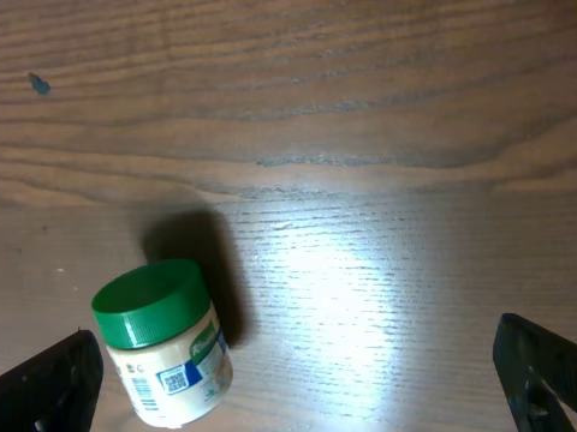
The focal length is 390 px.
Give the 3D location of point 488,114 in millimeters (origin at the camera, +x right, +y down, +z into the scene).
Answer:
(96, -49, 185)

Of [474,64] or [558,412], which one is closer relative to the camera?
[558,412]

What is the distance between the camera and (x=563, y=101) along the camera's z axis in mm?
176

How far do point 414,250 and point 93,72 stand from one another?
0.215 meters

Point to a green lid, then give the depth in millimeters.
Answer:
(150, 307), 207 millimeters

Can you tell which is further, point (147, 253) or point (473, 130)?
point (147, 253)

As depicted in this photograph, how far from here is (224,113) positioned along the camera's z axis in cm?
21.9

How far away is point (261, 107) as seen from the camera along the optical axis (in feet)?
0.696

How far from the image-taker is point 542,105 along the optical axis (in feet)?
0.585

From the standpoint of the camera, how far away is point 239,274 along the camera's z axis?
0.840 ft

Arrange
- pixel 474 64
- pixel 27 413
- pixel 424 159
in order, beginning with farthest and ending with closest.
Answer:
pixel 424 159 > pixel 474 64 > pixel 27 413

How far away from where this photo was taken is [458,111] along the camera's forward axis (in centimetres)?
18.8

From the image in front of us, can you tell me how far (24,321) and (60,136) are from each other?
182mm

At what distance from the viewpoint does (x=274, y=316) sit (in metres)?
0.262

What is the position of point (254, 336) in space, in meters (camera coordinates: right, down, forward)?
(-0.024, 0.084, 0.273)

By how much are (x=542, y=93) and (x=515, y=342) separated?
0.140m

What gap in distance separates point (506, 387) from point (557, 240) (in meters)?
0.140

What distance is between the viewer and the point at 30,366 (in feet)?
0.243
